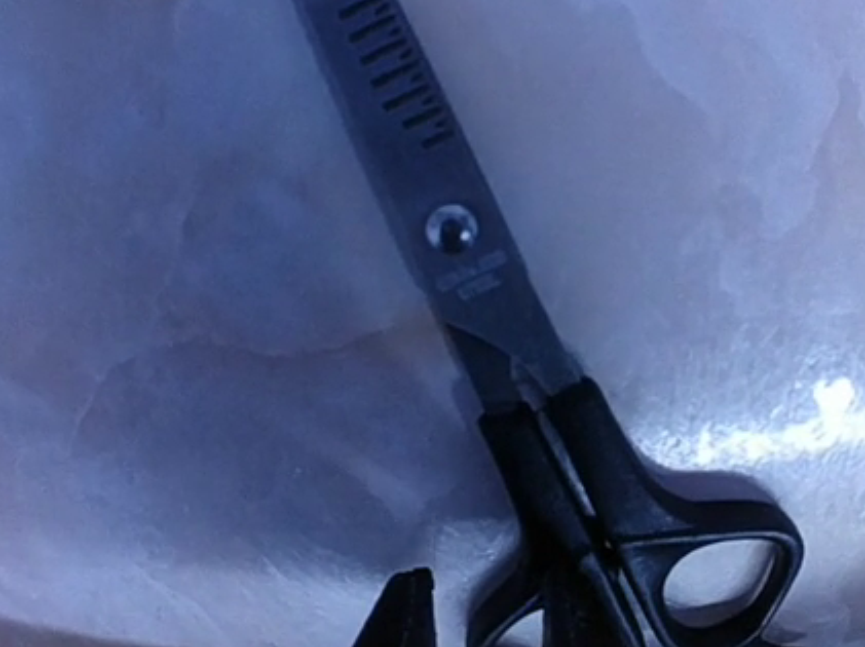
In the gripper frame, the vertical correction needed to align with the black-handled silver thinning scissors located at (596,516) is 1 centimeter up.
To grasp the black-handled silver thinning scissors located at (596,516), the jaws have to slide right.
